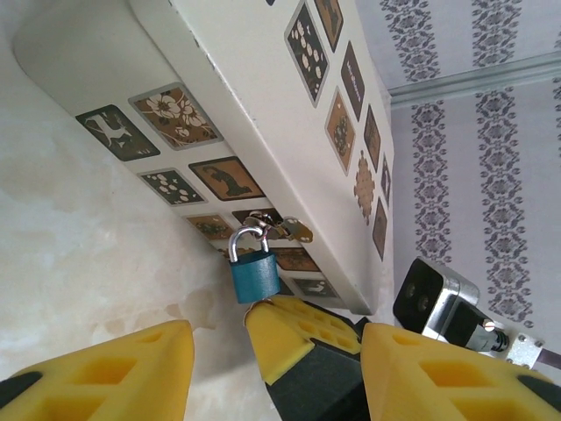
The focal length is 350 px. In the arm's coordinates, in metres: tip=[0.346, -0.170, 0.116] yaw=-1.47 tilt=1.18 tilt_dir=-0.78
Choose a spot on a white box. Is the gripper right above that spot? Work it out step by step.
White box: pixel (244, 88)
Where the gripper would land: (61, 315)
Gap right in the picture: about 0.003 m
Gap up in the picture: about 0.080 m
Picture right, in the arm's axes = (cos(yaw), sin(yaw)) = (cos(-1.47), sin(-1.47)) = (0.101, -0.995)
Picture up, in the arm's axes = (-sin(yaw), cos(yaw)) = (0.995, 0.101)
Move = gap right * picture right + gap up * picture up = 0.003 * (0.101, -0.995) + 0.080 * (0.995, 0.101) = (0.080, 0.005) m
Target = tip + move = (0.346, -0.170) + (0.080, 0.005) = (0.426, -0.165) m
Length of the move = sqrt(0.080^2 + 0.005^2) = 0.080 m
Lined up (within 0.02 m)? 0.080 >= 0.02, so no
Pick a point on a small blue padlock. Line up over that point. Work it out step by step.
Small blue padlock: pixel (254, 269)
Where the gripper would land: (61, 315)
Gap right in the picture: about 0.070 m
Gap up in the picture: about 0.019 m
Picture right, in the arm's axes = (cos(yaw), sin(yaw)) = (cos(-1.47), sin(-1.47)) = (0.101, -0.995)
Picture up, in the arm's axes = (-sin(yaw), cos(yaw)) = (0.995, 0.101)
Move = gap right * picture right + gap up * picture up = 0.070 * (0.101, -0.995) + 0.019 * (0.995, 0.101) = (0.026, -0.068) m
Target = tip + move = (0.346, -0.170) + (0.026, -0.068) = (0.372, -0.238) m
Length of the move = sqrt(0.026^2 + (-0.068)^2) = 0.073 m
Lined up before the move (within 0.02 m)? 0.073 >= 0.02, so no
